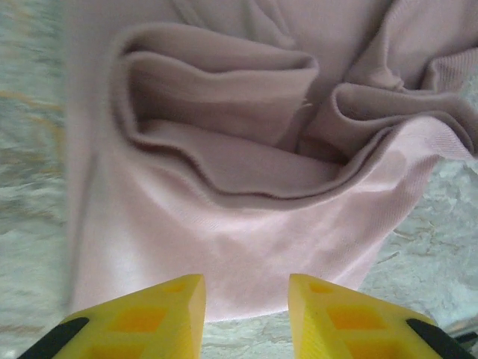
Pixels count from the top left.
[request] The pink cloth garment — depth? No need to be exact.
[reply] around 13cm
